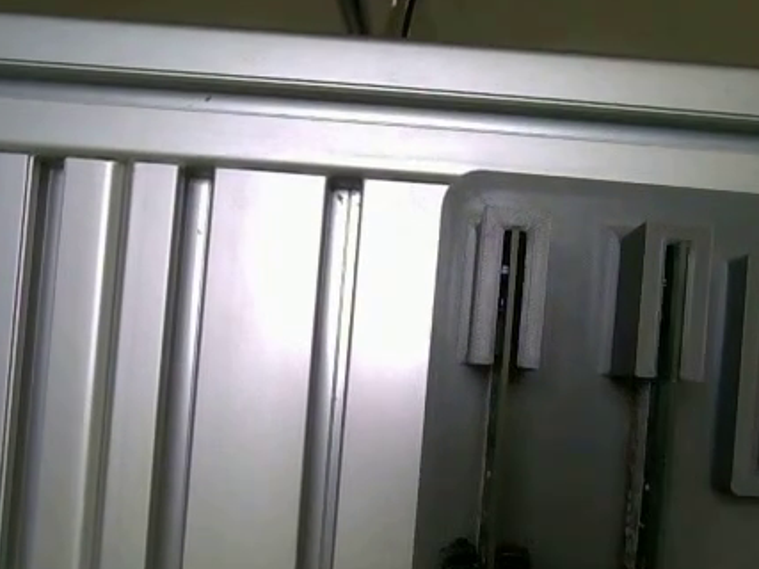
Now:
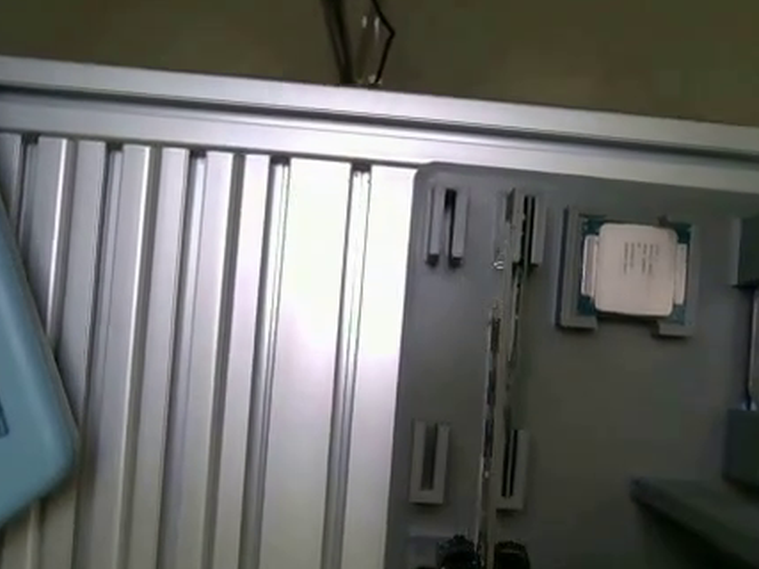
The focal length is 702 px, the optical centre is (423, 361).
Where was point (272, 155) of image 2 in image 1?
[184, 163]
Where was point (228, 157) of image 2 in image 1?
[105, 167]
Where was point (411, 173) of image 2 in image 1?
[438, 193]
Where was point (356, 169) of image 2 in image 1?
[336, 187]
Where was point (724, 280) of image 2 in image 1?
out of view
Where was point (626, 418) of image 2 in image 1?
out of view
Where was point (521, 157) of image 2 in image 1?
[646, 161]
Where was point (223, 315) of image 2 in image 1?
[96, 455]
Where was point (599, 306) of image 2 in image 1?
out of view
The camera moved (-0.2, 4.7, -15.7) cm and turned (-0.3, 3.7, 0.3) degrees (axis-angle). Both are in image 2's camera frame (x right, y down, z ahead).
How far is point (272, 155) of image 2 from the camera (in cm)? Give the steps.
Match in image 1: (184, 163)
Lens distortion: small
Without the rotation = (184, 163) rotated by (0.3, -3.7, -0.3) degrees = (131, 155)
Parallax in x = 131 - 272 = -141 px
Pixels from centre = 131 - 423 = -292 px
Depth = (focal length × move right - pixels from centre × move ahead) / parallax = (702 × (-0.2) - (-292) × (-15.7)) / (-141) = (-140.4 - 4584.4) / (-141) = -4724.8 / (-141) = 33.5 cm
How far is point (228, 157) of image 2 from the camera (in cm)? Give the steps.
Match in image 1: (105, 167)
Lens distortion: small
Without the rotation = (105, 167) rotated by (0.3, -3.7, -0.3) degrees = (47, 159)
Parallax in x = 47 - 228 = -181 px
Pixels from centre = 47 - 423 = -376 px
Depth = (focal length × move right - pixels from centre × move ahead) / parallax = (702 × (-0.2) - (-376) × (-15.7)) / (-181) = (-140.4 - 5903.2) / (-181) = -6043.6 / (-181) = 33.4 cm
